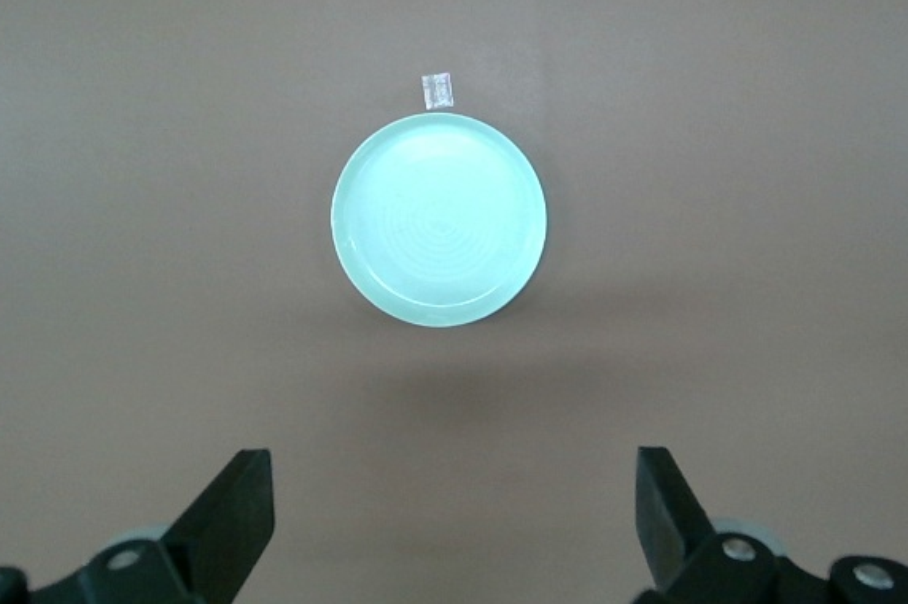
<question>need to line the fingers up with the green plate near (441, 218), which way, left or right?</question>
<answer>left</answer>
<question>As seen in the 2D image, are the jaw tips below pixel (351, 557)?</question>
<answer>no</answer>
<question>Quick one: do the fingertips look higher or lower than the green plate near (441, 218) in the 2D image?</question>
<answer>lower</answer>
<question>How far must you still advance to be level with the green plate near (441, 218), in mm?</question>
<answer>383</answer>
